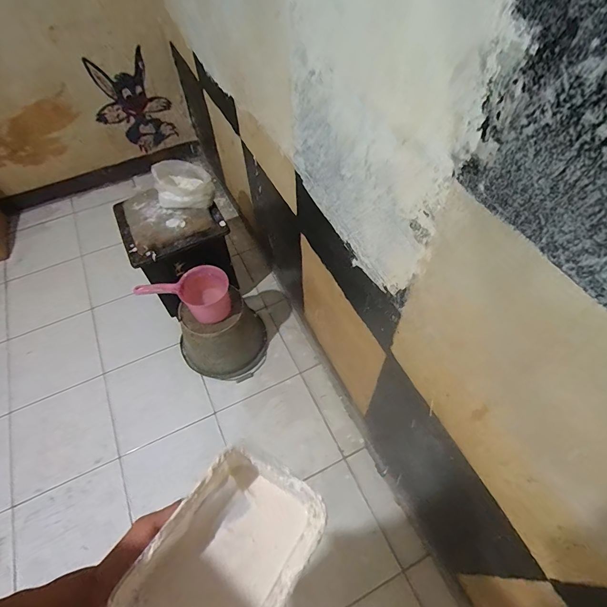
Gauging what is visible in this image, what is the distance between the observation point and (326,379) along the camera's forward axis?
1.23m

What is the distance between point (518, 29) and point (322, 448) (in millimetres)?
1067

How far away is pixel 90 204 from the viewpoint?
1.76 m

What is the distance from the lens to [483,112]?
320 mm

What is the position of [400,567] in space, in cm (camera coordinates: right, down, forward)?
(24.7, 66.9, 94.9)

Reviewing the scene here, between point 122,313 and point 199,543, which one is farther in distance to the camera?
point 122,313

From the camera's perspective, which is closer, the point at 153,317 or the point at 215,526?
the point at 215,526

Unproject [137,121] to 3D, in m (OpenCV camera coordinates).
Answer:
(-0.748, -0.819, 1.688)

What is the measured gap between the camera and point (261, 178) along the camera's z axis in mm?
1149

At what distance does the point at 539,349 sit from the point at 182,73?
69.86 inches

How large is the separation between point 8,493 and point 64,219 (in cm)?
107.5

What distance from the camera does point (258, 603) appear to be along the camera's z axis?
1.066 feet

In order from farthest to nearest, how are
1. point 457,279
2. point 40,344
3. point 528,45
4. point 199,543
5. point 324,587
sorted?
point 40,344
point 324,587
point 457,279
point 199,543
point 528,45

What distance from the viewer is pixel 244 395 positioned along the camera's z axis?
1219 mm

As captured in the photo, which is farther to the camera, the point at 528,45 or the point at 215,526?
the point at 215,526

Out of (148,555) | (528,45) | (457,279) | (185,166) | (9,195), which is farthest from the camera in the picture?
(9,195)

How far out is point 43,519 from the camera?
40.77 inches

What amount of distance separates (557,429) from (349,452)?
2.600 feet

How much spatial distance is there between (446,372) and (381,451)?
600 millimetres

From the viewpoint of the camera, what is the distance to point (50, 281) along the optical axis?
5.041ft

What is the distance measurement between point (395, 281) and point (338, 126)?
0.820 feet

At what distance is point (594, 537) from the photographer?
0.41 m

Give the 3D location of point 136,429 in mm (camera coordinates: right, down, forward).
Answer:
(-517, 389, 1157)
